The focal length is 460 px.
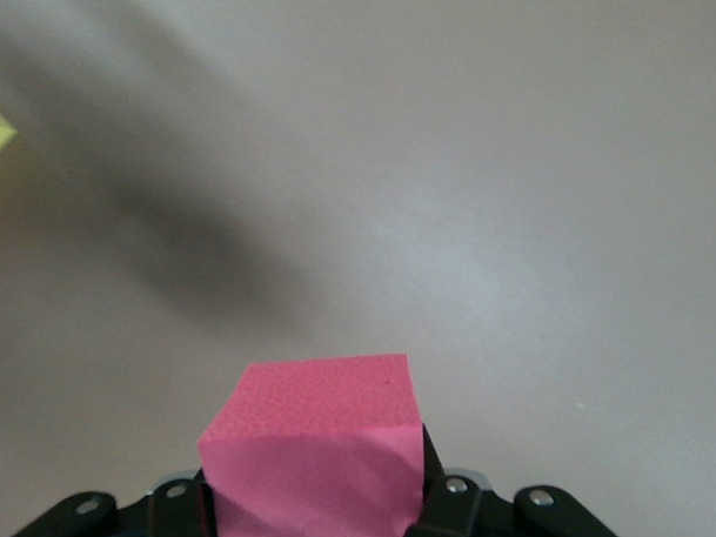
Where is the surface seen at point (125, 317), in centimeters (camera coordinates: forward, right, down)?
(37.8, -19.5, 4.1)

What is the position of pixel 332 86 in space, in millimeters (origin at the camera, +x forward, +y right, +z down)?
(366, -21, -146)

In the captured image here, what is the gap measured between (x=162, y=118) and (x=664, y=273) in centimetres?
44.1

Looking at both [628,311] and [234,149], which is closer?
[234,149]

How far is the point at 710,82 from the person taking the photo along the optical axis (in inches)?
14.77

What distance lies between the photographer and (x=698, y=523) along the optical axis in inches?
16.28

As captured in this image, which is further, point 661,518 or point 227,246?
point 661,518

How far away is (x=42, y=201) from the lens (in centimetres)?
36.7

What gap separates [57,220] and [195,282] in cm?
12.2

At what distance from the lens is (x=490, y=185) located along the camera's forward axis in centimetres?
37.8

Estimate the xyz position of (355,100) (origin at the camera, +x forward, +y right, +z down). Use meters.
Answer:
(0.368, -0.002, -0.136)

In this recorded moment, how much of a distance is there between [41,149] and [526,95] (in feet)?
1.292

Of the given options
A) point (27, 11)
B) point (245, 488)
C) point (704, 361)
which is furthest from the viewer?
point (704, 361)

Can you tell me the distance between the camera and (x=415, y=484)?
0.113 meters

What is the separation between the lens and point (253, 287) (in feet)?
1.246

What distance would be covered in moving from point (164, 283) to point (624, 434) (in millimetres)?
424

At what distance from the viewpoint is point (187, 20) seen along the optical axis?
35.7 centimetres

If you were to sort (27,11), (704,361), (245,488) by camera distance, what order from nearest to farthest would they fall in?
(245,488)
(27,11)
(704,361)

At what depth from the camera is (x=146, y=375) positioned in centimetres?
38.4

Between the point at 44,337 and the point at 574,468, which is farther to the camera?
the point at 574,468

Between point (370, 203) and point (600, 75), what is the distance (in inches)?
8.49

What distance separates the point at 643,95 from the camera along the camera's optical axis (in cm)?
37.4

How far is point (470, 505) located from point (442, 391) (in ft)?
0.977
